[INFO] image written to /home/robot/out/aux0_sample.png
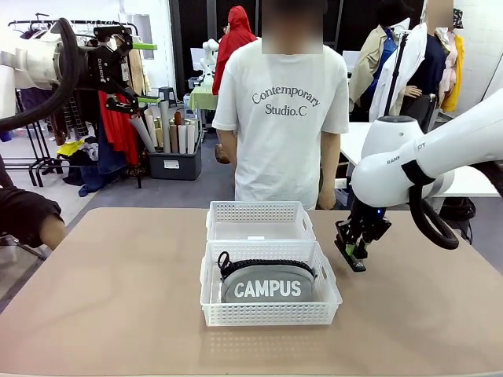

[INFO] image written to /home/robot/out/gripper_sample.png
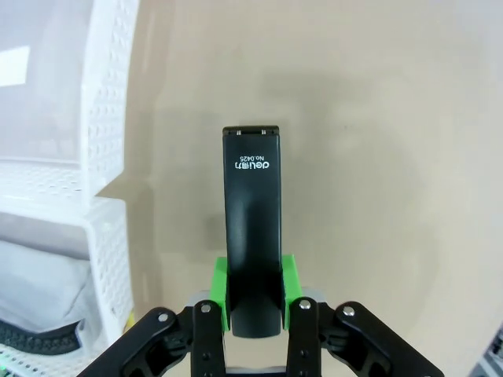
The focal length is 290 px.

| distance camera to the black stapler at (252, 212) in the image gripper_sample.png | 5.2 inches |
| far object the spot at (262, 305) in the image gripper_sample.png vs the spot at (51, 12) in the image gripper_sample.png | the spot at (51, 12) in the image gripper_sample.png |
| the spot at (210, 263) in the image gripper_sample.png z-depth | 8.9 inches |
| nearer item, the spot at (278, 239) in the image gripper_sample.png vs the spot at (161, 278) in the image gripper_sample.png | the spot at (278, 239) in the image gripper_sample.png |
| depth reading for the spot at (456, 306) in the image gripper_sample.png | 9.8 inches |
